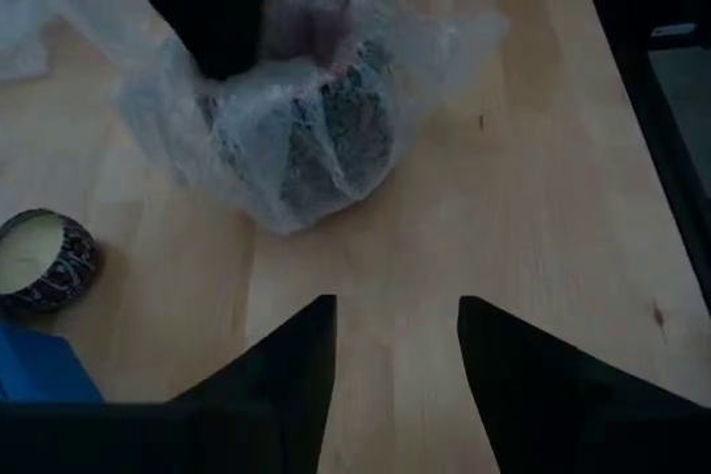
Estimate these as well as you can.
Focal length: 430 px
### How much reach is still needed along the approach axis to get level with the white candle at column 26, row 252? No need to be exact.
14 centimeters

### How far do I shift left or right to line up with the white candle at column 26, row 252? No need to be exact.
Left by 21 centimeters

